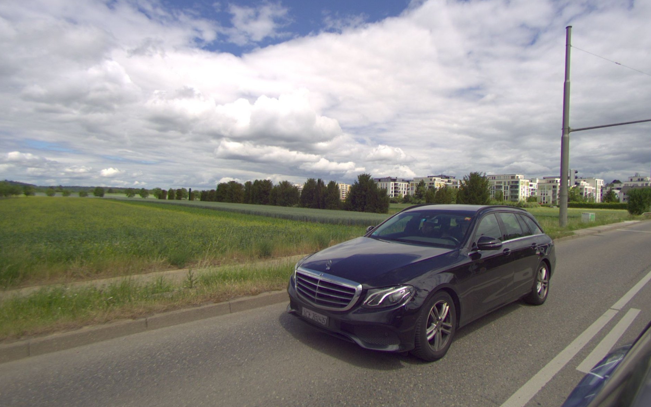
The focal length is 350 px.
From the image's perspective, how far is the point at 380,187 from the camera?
46.7 meters

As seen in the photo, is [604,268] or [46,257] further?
[46,257]

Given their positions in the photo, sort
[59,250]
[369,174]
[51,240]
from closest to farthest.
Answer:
1. [59,250]
2. [51,240]
3. [369,174]

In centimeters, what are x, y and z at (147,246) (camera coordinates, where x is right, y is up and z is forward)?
(-598, -139, 1156)

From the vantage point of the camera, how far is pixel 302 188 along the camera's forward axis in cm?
5962

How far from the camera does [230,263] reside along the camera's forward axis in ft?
39.3

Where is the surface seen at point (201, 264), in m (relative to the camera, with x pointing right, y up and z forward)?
(-4.20, -1.98, 11.66)

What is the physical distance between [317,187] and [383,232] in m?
51.7

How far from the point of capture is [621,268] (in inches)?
319

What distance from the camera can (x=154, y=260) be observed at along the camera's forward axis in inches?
439

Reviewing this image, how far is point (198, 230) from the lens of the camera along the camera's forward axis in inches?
614

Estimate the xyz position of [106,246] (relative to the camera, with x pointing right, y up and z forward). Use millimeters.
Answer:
(-6970, -1308, 10914)

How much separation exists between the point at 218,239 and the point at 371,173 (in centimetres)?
3676

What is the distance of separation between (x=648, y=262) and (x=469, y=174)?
28.2 meters

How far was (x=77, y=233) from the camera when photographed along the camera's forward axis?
1302cm

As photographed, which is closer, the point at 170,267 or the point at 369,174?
the point at 170,267

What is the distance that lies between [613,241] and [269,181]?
61.8 metres

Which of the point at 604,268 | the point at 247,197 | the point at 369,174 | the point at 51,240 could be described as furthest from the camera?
the point at 247,197

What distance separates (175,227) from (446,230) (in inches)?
559

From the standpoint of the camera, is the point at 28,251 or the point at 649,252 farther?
the point at 649,252

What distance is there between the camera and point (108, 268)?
10.1 m

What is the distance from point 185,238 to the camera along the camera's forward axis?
13.2 metres

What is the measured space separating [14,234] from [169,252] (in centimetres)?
691
